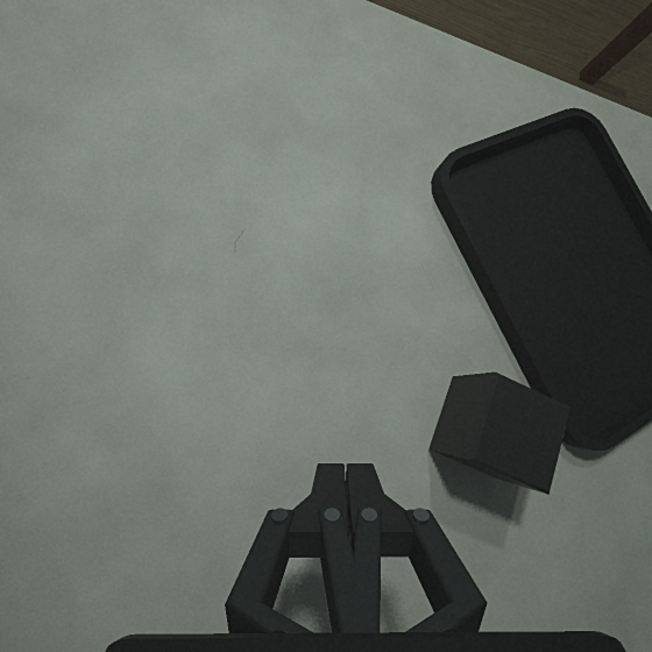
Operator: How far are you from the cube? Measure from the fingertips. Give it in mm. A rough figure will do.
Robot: 81 mm.
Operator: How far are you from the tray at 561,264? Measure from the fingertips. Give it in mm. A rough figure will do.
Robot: 196 mm.
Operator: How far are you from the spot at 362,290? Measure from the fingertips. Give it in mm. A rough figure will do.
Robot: 108 mm.
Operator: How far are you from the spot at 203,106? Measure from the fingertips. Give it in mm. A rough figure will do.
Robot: 203 mm.
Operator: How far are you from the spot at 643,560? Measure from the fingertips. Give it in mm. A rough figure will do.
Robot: 209 mm.
